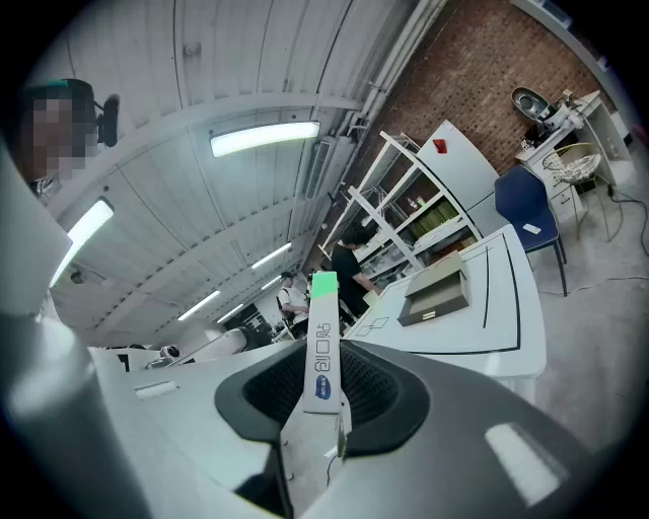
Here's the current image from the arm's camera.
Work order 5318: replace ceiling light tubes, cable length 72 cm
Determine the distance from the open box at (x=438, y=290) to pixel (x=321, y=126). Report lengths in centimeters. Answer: 258
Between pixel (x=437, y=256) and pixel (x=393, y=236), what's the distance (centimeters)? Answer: 79
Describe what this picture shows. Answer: A wide-angle view from a gripper holding a long white and green box in a workshop-like room with a white table, shelves, chairs, a brick wall and a few people.
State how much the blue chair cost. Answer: Can't tell from the photo.
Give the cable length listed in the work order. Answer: 72 cm
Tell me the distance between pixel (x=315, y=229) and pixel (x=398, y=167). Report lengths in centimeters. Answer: 312
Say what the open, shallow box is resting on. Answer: The open box is on a white table.
